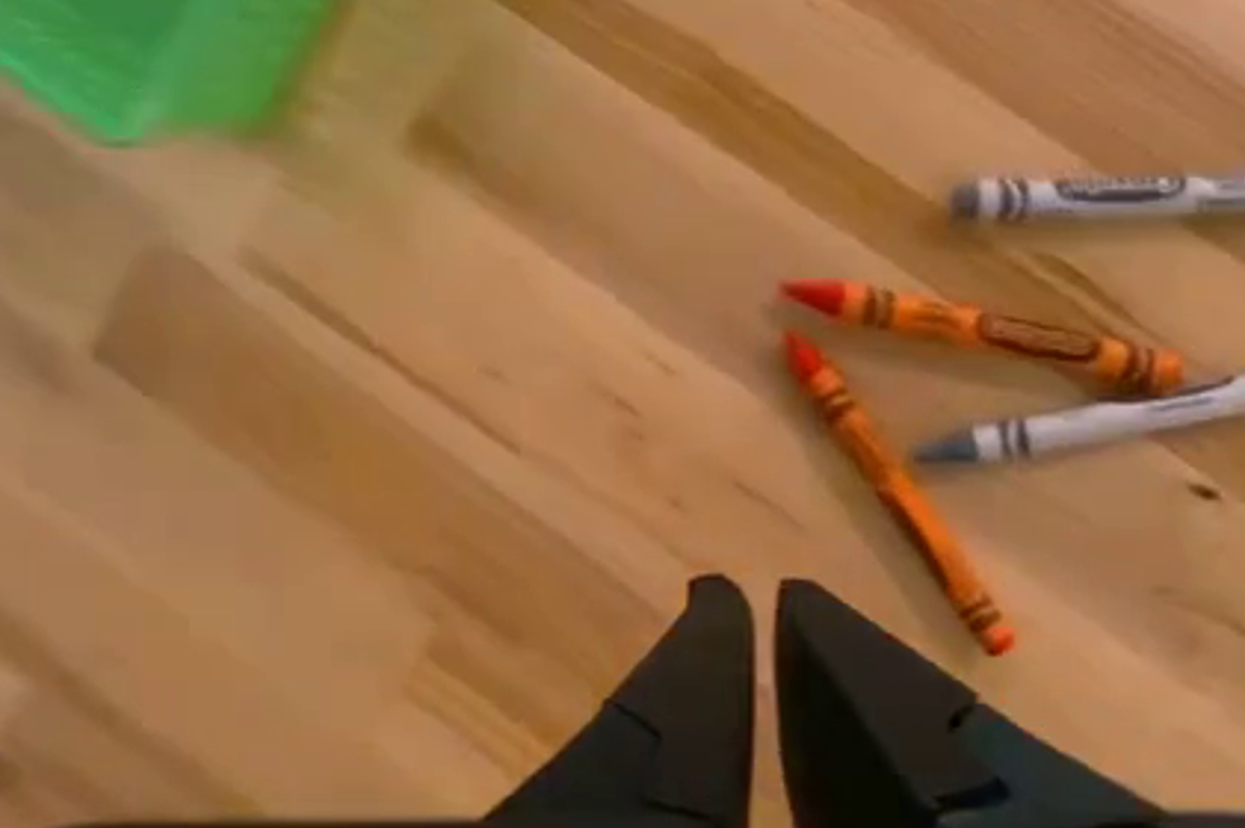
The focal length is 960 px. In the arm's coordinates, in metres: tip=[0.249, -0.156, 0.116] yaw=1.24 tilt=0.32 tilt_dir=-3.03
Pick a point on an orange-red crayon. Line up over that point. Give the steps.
Orange-red crayon: pixel (823, 382)
Where the gripper would land: (799, 491)
Error right in the picture ≈ 0.005 m
Error up in the picture ≈ 0.027 m
Picture right, in the arm's axes = (cos(yaw), sin(yaw)) = (cos(1.24), sin(1.24)) = (0.325, 0.946)
Picture up, in the arm's axes = (-sin(yaw), cos(yaw)) = (-0.946, 0.325)
Move = error right × picture right + error up × picture up = 0.005 × (0.325, 0.946) + 0.027 × (-0.946, 0.325) = (-0.024, 0.014) m
New position = tip + move = (0.249, -0.156) + (-0.024, 0.014) = (0.225, -0.142) m
Distance to move = √((-0.024)² + 0.014²) = 0.028 m
Lined up before moving (within 0.02 m)? 0.028 ≥ 0.02, so no
